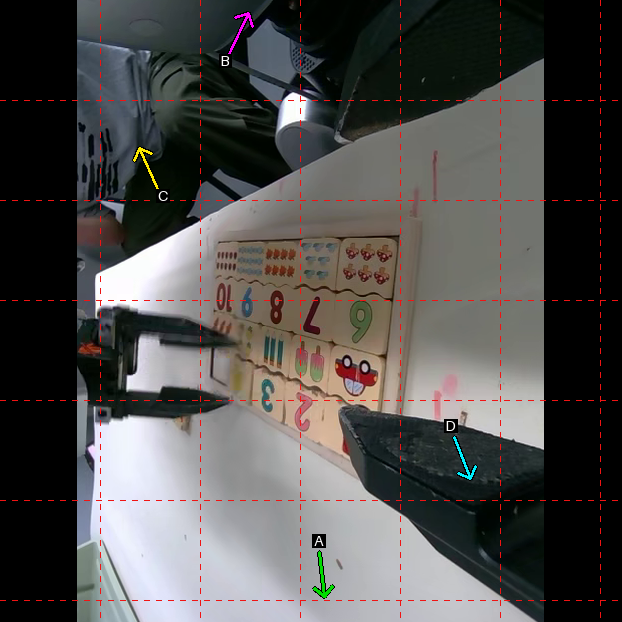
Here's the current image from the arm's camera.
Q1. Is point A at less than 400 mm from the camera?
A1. yep

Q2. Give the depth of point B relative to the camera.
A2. 258 mm

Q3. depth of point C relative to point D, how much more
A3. 916 mm

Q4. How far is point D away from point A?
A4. 208 mm

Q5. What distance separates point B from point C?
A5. 841 mm

